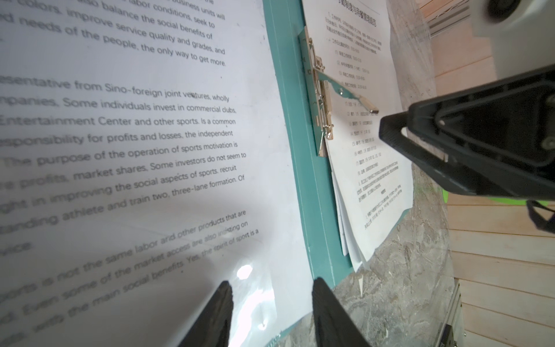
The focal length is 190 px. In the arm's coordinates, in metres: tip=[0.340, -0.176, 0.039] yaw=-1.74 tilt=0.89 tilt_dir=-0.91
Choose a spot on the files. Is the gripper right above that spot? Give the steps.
Files: pixel (150, 75)
Going straight down, the gripper lands at: (242, 277)
Error right in the picture ≈ -0.054 m
Error up in the picture ≈ 0.095 m
Picture right, in the arm's axes = (cos(yaw), sin(yaw)) = (cos(-1.74), sin(-1.74)) = (-0.168, -0.986)
Picture up, in the arm's axes = (-sin(yaw), cos(yaw)) = (0.986, -0.168)
Move = error right · picture right + error up · picture up = -0.054 · (-0.168, -0.986) + 0.095 · (0.986, -0.168) = (0.103, 0.037) m
New position = tip + move = (0.340, -0.176) + (0.103, 0.037) = (0.443, -0.139) m
Length of the move = √(0.103² + 0.037²) = 0.109 m
Lined up (within 0.02 m)? 0.109 ≥ 0.02, so no
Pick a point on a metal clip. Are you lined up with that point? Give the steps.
Metal clip: pixel (323, 113)
Going straight down, the gripper lands at: (242, 277)
Error right in the picture ≈ 0.073 m
Error up in the picture ≈ 0.114 m
Picture right, in the arm's axes = (cos(yaw), sin(yaw)) = (cos(-1.74), sin(-1.74)) = (-0.168, -0.986)
Picture up, in the arm's axes = (-sin(yaw), cos(yaw)) = (0.986, -0.168)
Move = error right · picture right + error up · picture up = 0.073 · (-0.168, -0.986) + 0.114 · (0.986, -0.168) = (0.100, -0.091) m
New position = tip + move = (0.340, -0.176) + (0.100, -0.091) = (0.440, -0.267) m
Length of the move = √(0.100² + (-0.091)²) = 0.135 m
Lined up (within 0.02 m)? 0.135 ≥ 0.02, so no
